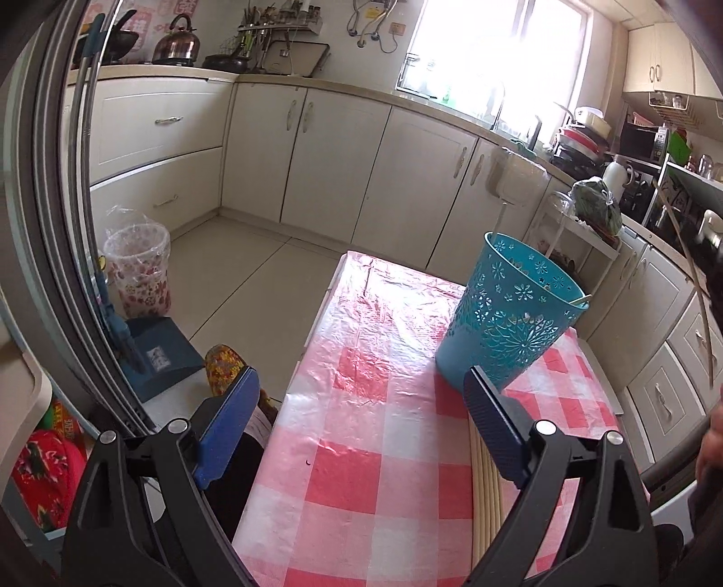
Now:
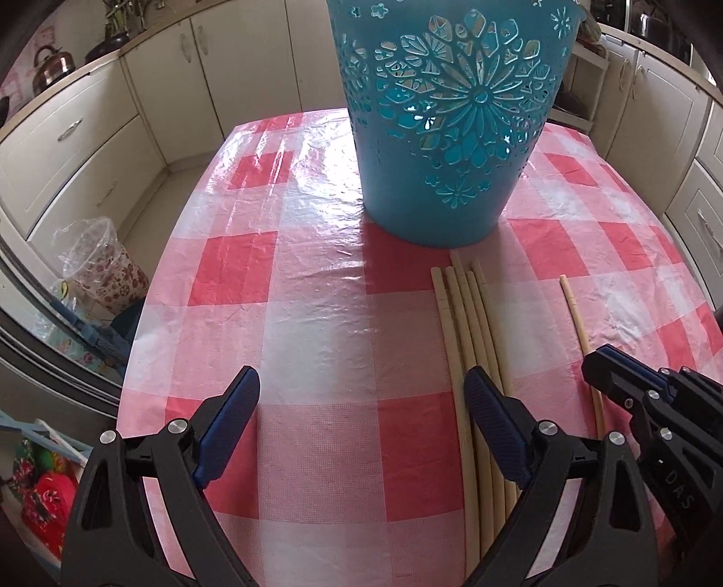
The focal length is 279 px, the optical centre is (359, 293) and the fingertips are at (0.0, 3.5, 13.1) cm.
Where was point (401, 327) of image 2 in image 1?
[451, 433]
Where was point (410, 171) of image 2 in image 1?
[477, 361]
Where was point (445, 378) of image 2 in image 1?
[469, 460]
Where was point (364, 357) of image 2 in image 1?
[434, 443]
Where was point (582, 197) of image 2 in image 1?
[554, 381]
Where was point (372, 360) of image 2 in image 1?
[437, 445]
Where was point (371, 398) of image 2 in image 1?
[436, 462]
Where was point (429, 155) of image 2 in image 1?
[491, 359]
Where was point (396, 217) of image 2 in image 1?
[457, 377]
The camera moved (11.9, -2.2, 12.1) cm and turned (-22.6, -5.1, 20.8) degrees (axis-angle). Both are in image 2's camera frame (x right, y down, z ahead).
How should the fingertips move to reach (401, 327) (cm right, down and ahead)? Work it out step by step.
Match in image 1: (451, 433)
Lens distortion: too large to triangulate
Estimated depth ~ 13.9 cm
Right of the camera = (x - centre x) * depth / focal length = (401 - 359) * 13.9 / 279 = 2.1 cm
Down from the camera = (y - centre y) * depth / focal length = (327 - 293) * 13.9 / 279 = 1.7 cm
Offset = (right, down, depth) - fingertips = (2.1, 1.7, 13.9) - (0.0, 3.5, 13.1) = (2.1, -1.8, 0.8) cm
Between the fingers? maybe
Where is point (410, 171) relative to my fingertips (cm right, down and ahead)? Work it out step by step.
Match in image 1: (477, 361)
Lens distortion: too large to triangulate
Estimated depth ~ 12.7 cm
Right of the camera ~ 2.5 cm
Down from the camera ~ -6.0 cm
Offset = (right, down, depth) - fingertips = (2.5, -6.0, 12.7) - (0.0, 3.5, 13.1) = (2.5, -9.5, -0.4) cm
Between the fingers? no
